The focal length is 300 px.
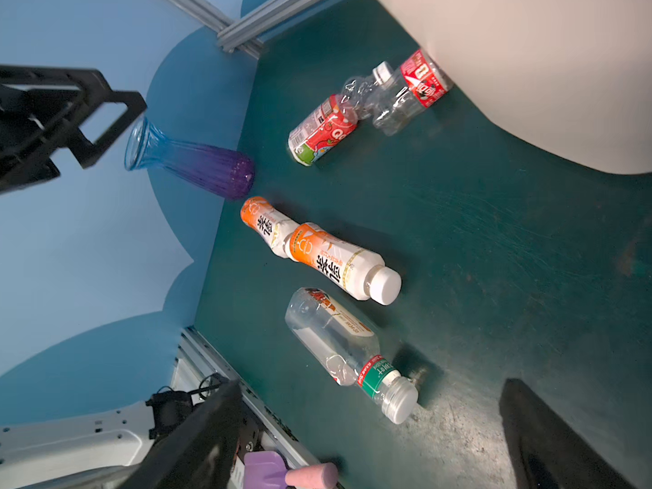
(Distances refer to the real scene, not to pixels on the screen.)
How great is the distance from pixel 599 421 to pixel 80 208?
0.887m

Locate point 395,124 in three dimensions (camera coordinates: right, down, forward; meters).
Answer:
(0.095, -0.153, 0.396)

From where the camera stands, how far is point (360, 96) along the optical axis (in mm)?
429

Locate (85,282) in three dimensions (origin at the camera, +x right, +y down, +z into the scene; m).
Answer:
(-0.505, 0.073, 0.731)

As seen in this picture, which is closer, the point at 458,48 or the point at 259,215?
the point at 458,48

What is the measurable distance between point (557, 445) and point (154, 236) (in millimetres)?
849

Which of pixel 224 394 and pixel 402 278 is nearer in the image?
pixel 224 394

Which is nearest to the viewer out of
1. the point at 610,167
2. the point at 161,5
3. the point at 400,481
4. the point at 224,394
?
the point at 224,394

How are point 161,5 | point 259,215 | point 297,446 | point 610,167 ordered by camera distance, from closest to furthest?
point 610,167 < point 297,446 < point 259,215 < point 161,5

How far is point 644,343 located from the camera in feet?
0.690

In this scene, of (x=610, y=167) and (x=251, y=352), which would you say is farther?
(x=251, y=352)

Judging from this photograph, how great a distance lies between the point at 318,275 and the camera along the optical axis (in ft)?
1.655

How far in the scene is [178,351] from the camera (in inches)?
33.95

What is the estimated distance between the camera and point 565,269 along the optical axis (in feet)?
0.832

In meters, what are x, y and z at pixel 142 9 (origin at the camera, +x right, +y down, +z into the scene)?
(-0.392, -0.477, 0.683)

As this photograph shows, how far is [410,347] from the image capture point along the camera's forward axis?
36.4cm

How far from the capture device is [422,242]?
36.9 centimetres

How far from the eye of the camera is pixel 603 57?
0.383ft

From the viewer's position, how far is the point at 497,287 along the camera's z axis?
29.6 centimetres

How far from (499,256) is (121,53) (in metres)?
0.821

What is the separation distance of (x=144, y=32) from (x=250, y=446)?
31.75 inches

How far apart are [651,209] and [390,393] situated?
0.281 m

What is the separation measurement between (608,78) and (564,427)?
0.502 ft
